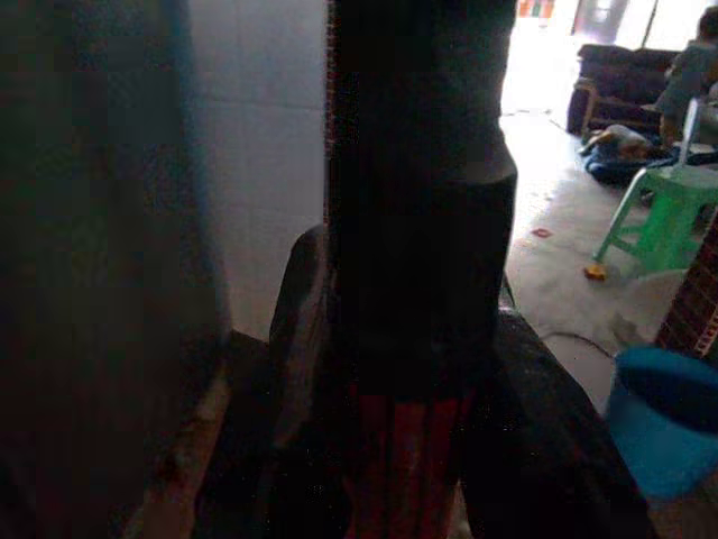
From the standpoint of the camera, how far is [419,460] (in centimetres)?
6.8

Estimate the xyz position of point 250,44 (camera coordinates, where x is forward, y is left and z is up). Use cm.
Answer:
(83.8, 20.9, 41.3)

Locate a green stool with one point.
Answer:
(661, 213)

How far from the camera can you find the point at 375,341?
0.199 feet

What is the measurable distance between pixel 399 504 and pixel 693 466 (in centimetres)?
105.9

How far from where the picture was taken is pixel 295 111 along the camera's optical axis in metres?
0.88

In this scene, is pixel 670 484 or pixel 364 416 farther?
pixel 670 484

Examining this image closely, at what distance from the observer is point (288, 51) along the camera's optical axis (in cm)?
83.3

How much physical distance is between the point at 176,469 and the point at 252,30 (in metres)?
0.88

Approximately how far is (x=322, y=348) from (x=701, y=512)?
121.5cm

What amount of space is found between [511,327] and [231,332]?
115.0 centimetres

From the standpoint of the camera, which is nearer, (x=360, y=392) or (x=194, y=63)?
(x=360, y=392)

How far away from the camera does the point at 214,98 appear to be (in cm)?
89.2

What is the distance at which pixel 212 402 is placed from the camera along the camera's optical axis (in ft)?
3.46

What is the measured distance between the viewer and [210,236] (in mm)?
1027

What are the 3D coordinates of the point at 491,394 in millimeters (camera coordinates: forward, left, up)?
(63, -18, -18)

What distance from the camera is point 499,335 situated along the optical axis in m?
0.07
